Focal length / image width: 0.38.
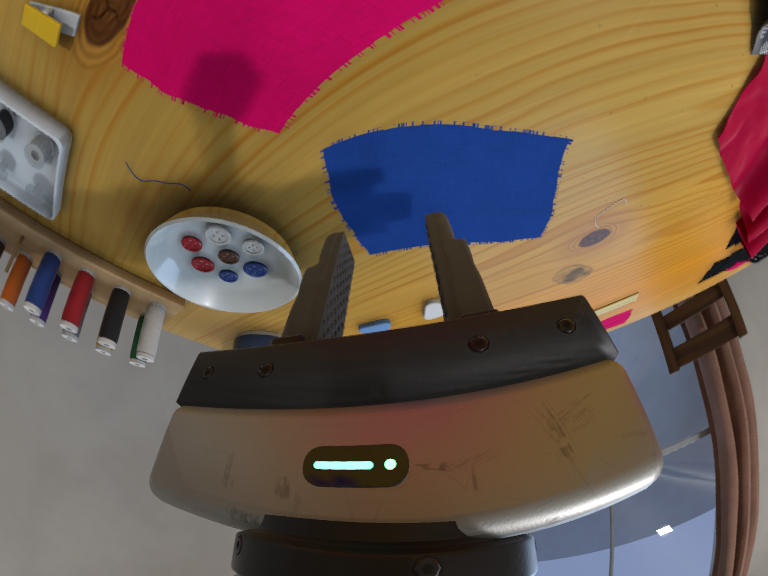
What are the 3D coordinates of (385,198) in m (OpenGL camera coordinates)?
(0.001, 0.052, -0.167)

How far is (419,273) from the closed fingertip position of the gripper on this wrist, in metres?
0.098

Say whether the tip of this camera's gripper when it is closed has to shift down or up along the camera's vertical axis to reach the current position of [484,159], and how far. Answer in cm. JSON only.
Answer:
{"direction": "up", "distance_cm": 4.5}

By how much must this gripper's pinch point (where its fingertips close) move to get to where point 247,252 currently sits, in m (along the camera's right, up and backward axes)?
(-0.098, -0.001, -0.039)

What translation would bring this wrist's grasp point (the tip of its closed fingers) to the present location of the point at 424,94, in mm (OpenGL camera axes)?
(16, 62, 39)

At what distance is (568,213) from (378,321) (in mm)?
216

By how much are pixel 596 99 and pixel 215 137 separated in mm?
198

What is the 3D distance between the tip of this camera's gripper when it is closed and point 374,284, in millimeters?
107

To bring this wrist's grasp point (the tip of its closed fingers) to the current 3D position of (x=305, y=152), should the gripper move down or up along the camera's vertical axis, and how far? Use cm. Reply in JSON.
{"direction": "up", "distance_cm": 4.4}

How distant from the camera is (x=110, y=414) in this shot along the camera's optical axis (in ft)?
1.618

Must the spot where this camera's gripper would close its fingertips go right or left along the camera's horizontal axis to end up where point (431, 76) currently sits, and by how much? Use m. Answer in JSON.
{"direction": "right", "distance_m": 0.018}

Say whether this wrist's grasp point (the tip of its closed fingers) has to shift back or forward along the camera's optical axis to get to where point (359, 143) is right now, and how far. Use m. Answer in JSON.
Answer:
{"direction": "back", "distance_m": 0.018}

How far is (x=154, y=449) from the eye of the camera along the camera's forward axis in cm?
56.5

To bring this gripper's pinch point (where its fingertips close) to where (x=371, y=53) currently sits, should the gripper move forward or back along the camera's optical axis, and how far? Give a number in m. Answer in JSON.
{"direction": "back", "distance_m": 0.057}

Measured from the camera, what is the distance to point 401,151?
0.455ft

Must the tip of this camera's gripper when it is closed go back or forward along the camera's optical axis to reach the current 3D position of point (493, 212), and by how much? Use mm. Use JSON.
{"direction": "forward", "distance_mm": 29}

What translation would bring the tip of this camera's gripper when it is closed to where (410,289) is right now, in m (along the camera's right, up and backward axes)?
(0.022, -0.027, -0.116)

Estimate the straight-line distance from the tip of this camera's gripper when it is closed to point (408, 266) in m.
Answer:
0.085

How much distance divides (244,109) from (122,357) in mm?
877

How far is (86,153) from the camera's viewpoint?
97mm
